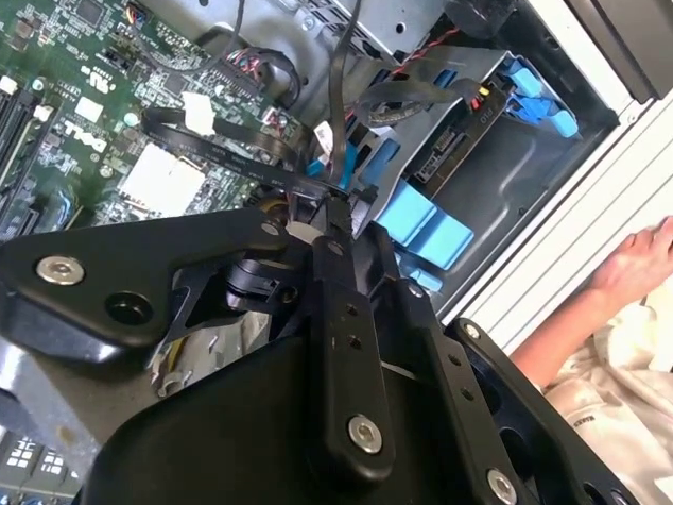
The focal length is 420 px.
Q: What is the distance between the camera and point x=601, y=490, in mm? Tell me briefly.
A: From the lens, point x=601, y=490 is about 78 millimeters away.
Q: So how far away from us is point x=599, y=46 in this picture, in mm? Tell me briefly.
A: The estimated depth of point x=599, y=46 from the camera is 177 millimeters.
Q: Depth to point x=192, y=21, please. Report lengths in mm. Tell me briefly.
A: Seen from the camera, point x=192, y=21 lies at a depth of 271 millimeters.
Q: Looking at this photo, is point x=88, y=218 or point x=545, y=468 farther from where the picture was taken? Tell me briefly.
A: Of point x=88, y=218 and point x=545, y=468, the camera is farther from point x=88, y=218.
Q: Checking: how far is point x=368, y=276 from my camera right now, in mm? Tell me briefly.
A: Point x=368, y=276 is at a depth of 137 millimeters.
